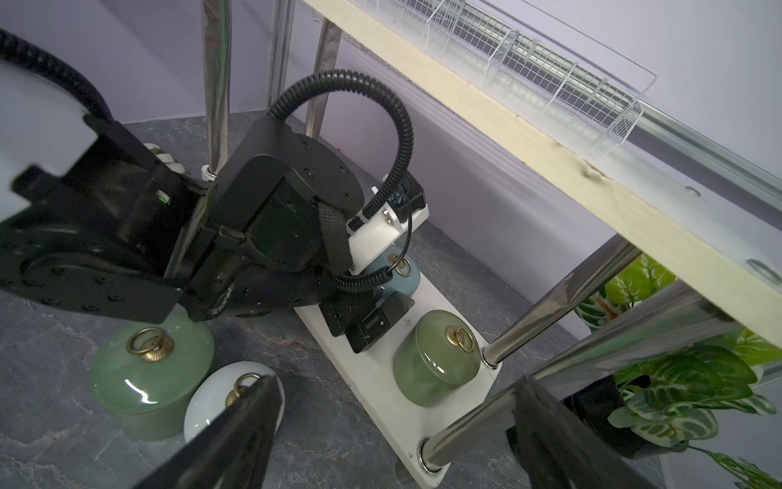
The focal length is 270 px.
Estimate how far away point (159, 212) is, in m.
0.15
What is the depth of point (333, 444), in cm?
31.2
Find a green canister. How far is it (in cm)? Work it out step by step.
Location: (436, 355)
Edge pixels: (396, 384), (471, 330)
Size in pixels = √((471 − 396)² + (384 − 330)²) = 92 px
Physical size ≈ 10.1 cm
Depth = focal length × physical size ÷ size in pixels = 270 × 10.1 ÷ 92 = 29.6 cm
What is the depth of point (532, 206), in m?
0.58
